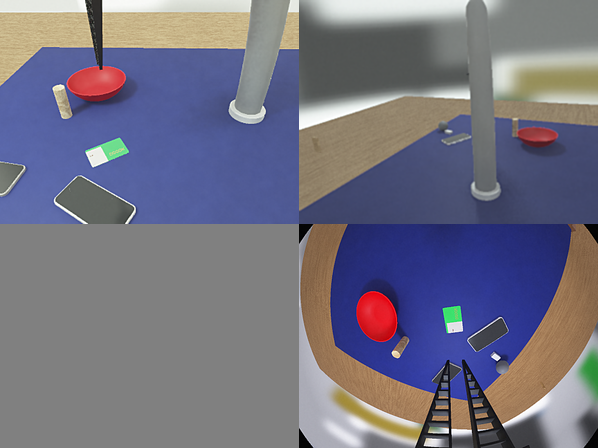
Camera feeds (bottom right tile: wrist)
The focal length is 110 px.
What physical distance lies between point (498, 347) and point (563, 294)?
1.941 m

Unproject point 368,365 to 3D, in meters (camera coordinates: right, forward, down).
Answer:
(-0.424, 0.455, 0.154)

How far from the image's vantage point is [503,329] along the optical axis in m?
0.342

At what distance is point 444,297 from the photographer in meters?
0.307

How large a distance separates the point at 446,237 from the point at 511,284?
9.54 inches

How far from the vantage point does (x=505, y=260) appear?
0.797ft

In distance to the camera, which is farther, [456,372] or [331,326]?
[331,326]

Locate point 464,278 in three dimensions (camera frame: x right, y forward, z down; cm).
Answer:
(4.6, 27.9, -16.3)

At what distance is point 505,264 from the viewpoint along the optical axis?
0.816 ft

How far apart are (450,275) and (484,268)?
0.102 m

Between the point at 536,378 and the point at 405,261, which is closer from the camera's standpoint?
the point at 405,261

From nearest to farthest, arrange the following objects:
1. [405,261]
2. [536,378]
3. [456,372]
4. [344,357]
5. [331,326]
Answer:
[405,261] → [456,372] → [331,326] → [344,357] → [536,378]

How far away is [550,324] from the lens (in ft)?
4.069

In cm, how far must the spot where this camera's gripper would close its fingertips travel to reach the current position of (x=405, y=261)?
30.6

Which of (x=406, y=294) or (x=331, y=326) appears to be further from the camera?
(x=331, y=326)

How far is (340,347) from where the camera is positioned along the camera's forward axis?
1.353ft

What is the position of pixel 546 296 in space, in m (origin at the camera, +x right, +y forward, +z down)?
(0.375, 0.279, -0.151)

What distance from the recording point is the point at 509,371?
1.690 meters

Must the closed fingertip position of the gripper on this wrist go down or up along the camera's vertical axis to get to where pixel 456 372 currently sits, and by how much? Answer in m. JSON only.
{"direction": "down", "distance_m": 0.121}

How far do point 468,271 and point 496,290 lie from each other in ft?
0.338

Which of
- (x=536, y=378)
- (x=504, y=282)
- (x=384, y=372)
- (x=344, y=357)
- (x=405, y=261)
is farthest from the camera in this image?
(x=536, y=378)

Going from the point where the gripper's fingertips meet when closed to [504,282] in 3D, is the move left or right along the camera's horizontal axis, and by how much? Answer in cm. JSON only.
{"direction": "right", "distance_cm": 16.2}

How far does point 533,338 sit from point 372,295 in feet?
6.346

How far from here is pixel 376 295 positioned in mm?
276

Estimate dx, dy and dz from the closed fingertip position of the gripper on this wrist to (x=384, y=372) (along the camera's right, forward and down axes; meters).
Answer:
(-0.339, 0.323, 0.153)

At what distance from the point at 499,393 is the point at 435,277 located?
8.456ft

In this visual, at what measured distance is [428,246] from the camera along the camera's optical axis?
0.761 ft
